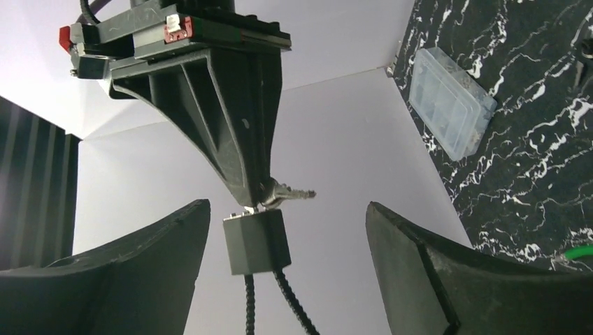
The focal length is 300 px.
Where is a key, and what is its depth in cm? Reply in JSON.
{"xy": [290, 195], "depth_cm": 16.0}
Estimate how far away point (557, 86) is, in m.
0.373
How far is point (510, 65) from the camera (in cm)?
43.7
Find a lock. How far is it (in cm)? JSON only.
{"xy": [256, 241], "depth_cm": 15.4}
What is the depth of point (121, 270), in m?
0.074
